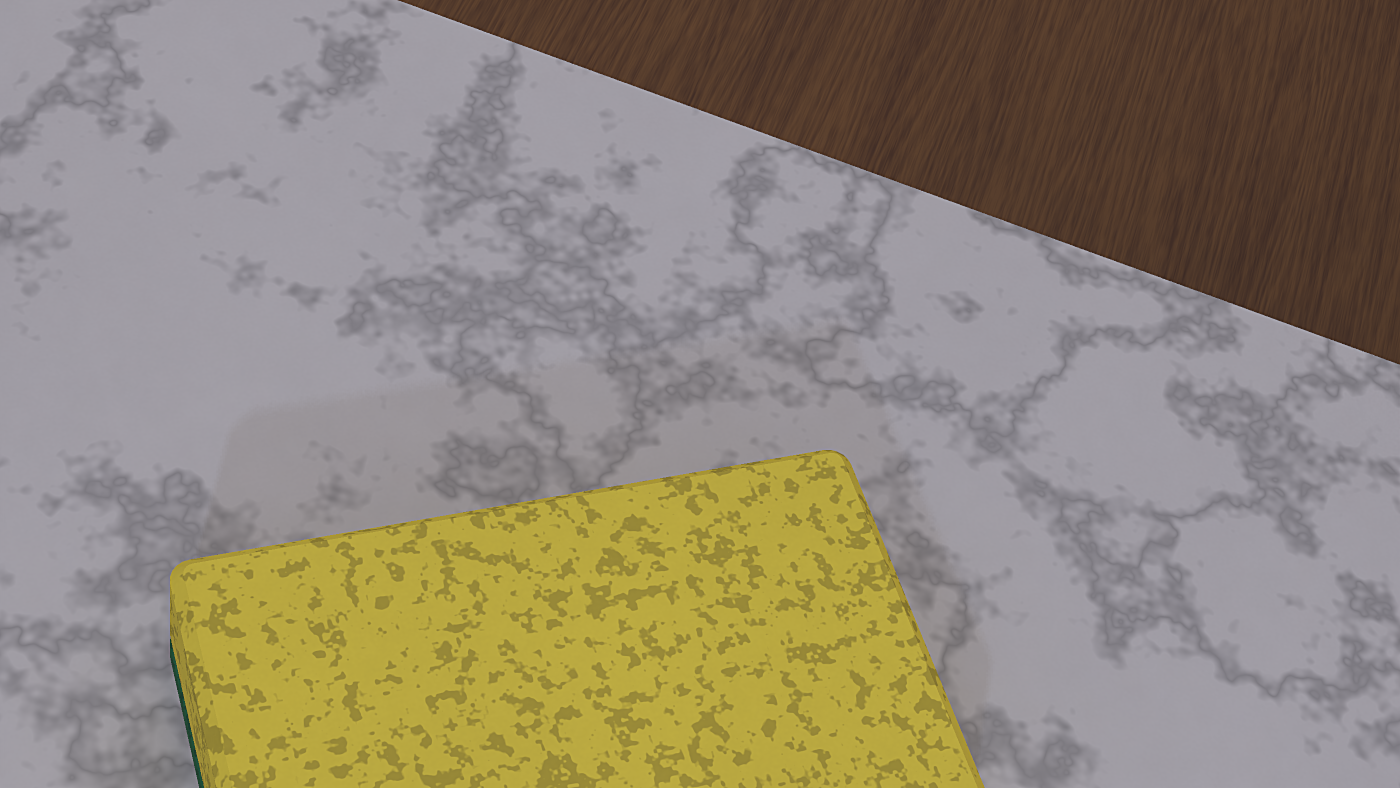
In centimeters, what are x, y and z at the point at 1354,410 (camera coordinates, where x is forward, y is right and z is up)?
(45.9, 12.3, -0.3)

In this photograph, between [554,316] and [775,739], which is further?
[554,316]

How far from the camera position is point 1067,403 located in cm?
44.8

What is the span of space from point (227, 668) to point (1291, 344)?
21.7cm

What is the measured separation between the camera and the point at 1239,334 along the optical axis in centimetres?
46.5

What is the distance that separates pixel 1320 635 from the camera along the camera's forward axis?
42.7cm

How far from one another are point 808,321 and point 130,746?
146mm

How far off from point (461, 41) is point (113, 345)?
0.098 m

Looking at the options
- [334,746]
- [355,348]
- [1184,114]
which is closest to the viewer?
[334,746]

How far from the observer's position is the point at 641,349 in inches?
17.27

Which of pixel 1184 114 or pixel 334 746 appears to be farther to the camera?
pixel 1184 114

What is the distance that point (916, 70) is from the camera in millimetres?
1561

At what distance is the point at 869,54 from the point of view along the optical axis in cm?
156.2

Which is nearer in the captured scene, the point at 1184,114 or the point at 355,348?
the point at 355,348

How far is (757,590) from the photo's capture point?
38.2 cm

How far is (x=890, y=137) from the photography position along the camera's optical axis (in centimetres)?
152.2

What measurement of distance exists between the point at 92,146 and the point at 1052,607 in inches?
7.52

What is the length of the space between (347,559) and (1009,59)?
1.258 m

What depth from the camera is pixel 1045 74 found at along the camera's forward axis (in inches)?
62.16

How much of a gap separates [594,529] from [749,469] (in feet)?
0.094

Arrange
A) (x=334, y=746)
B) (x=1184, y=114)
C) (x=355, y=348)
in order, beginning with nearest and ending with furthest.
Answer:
(x=334, y=746)
(x=355, y=348)
(x=1184, y=114)

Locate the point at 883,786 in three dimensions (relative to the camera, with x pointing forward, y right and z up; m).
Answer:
(0.366, 0.027, -0.059)

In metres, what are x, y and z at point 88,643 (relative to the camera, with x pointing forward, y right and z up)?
(0.385, -0.096, -0.039)
